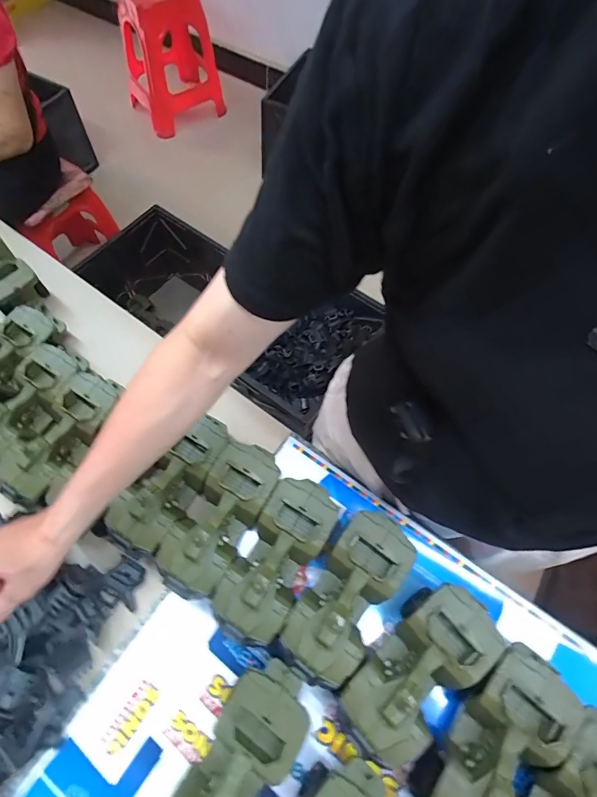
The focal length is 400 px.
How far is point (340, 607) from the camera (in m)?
0.42
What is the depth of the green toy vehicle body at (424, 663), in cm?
42.3
